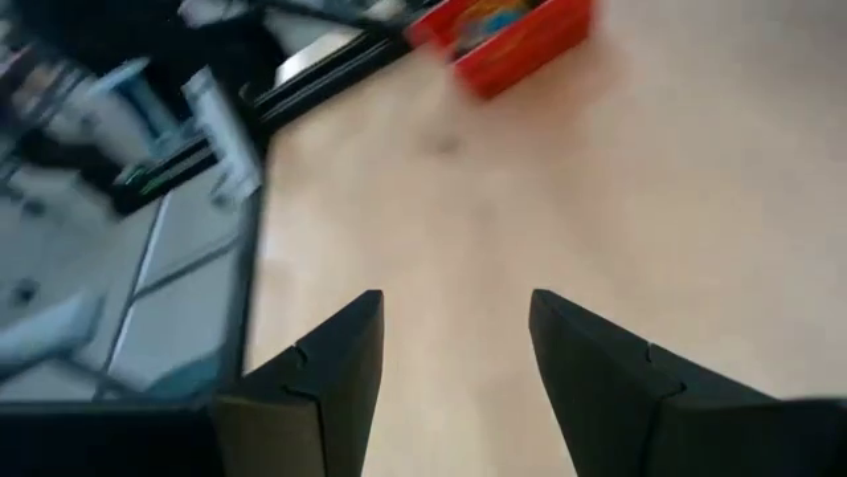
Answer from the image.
### to reach the red basket seen at (551, 28) do the jaws go right? Write 1 for yes and 0 for no.
1

### Compute the up-down displacement of the red basket seen at (551, 28) from the gripper's pointing axis in the gripper frame. Use a full sentence.
The tool-frame vertical offset from the gripper line to the red basket seen at (551, 28) comes out to 9.3 centimeters up.

### What is the projected distance from the fingertips to the red basket seen at (551, 28) along the approach direction? Use a full sentence.
Depth-wise, along the approach, the red basket seen at (551, 28) lies in front of the fingers by 30.5 centimeters.

